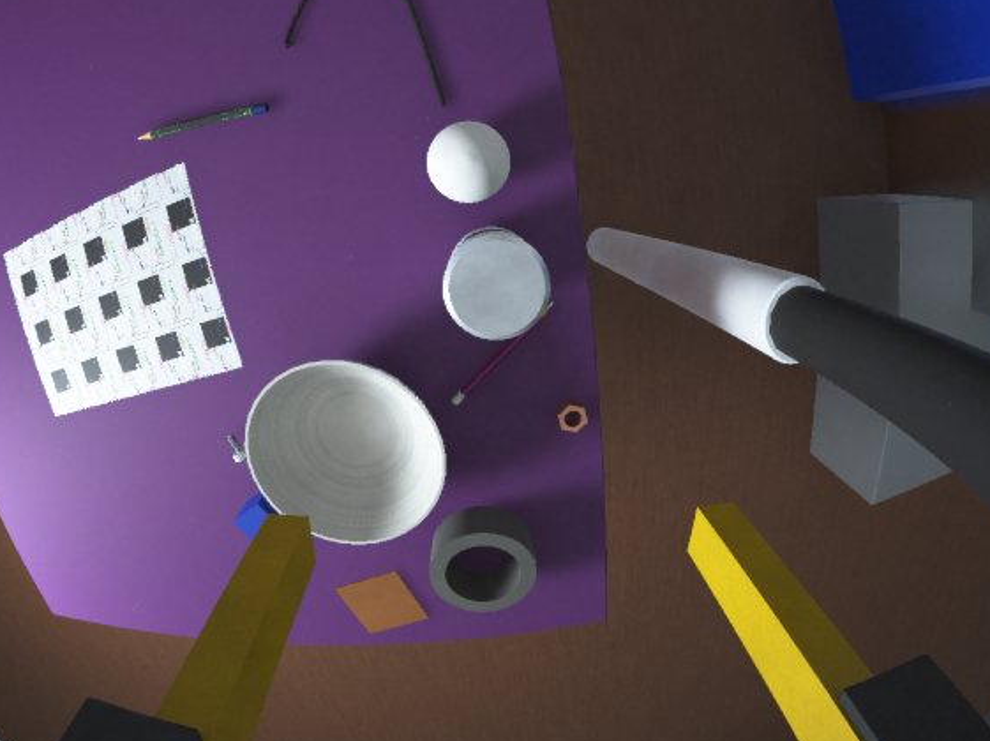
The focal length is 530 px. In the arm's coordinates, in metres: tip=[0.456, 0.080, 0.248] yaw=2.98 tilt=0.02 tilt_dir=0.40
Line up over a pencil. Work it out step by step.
Pencil: pixel (493, 362)
Spot straight below the gripper: (484, 312)
Gap right in the picture ~ 0.010 m
Gap up in the picture ~ -0.068 m
Picture right, in the arm's axes = (cos(yaw), sin(yaw)) = (cos(2.98), sin(2.98)) = (-0.987, 0.161)
Picture up, in the arm's axes = (-sin(yaw), cos(yaw)) = (-0.161, -0.987)
Move = gap right * picture right + gap up * picture up = 0.010 * (-0.987, 0.161) + (-0.068) * (-0.161, -0.987) = (0.001, 0.069) m
New position = tip + move = (0.456, 0.080) + (0.001, 0.069) = (0.457, 0.149) m
Length of the move = sqrt(0.001**2 + 0.069**2) = 0.069 m
Lined up before the move (within 0.02 m)? 0.069 >= 0.02, so no
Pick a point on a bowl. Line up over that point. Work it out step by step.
Bowl: pixel (346, 450)
Spot straight below the gripper: (484, 312)
Gap right in the picture ~ -0.133 m
Gap up in the picture ~ -0.161 m
Picture right, in the arm's axes = (cos(yaw), sin(yaw)) = (cos(2.98), sin(2.98)) = (-0.987, 0.161)
Picture up, in the arm's axes = (-sin(yaw), cos(yaw)) = (-0.161, -0.987)
Move = gap right * picture right + gap up * picture up = -0.133 * (-0.987, 0.161) + (-0.161) * (-0.161, -0.987) = (0.157, 0.137) m
New position = tip + move = (0.456, 0.080) + (0.157, 0.137) = (0.613, 0.217) m
Length of the move = sqrt(0.157**2 + 0.137**2) = 0.208 m
Lined up before the move (within 0.02 m)? 0.208 >= 0.02, so no
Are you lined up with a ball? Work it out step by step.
Ball: pixel (468, 161)
Spot straight below the gripper: (484, 312)
Gap right in the picture ~ -0.010 m
Gap up in the picture ~ 0.105 m
Picture right, in the arm's axes = (cos(yaw), sin(yaw)) = (cos(2.98), sin(2.98)) = (-0.987, 0.161)
Picture up, in the arm's axes = (-sin(yaw), cos(yaw)) = (-0.161, -0.987)
Move = gap right * picture right + gap up * picture up = -0.010 * (-0.987, 0.161) + 0.105 * (-0.161, -0.987) = (-0.007, -0.105) m
New position = tip + move = (0.456, 0.080) + (-0.007, -0.105) = (0.449, -0.025) m
Length of the move = sqrt((-0.007)**2 + (-0.105)**2) = 0.105 m
Lined up (within 0.02 m)? 0.105 >= 0.02, so no
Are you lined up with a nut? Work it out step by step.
Nut: pixel (577, 420)
Spot straight below the gripper: (484, 312)
Gap right in the picture ~ 0.092 m
Gap up in the picture ~ -0.128 m
Picture right, in the arm's axes = (cos(yaw), sin(yaw)) = (cos(2.98), sin(2.98)) = (-0.987, 0.161)
Picture up, in the arm's axes = (-sin(yaw), cos(yaw)) = (-0.161, -0.987)
Move = gap right * picture right + gap up * picture up = 0.092 * (-0.987, 0.161) + (-0.128) * (-0.161, -0.987) = (-0.070, 0.141) m
New position = tip + move = (0.456, 0.080) + (-0.070, 0.141) = (0.386, 0.221) m
Length of the move = sqrt((-0.070)**2 + 0.141**2) = 0.157 m
Lined up (within 0.02 m)? 0.157 >= 0.02, so no
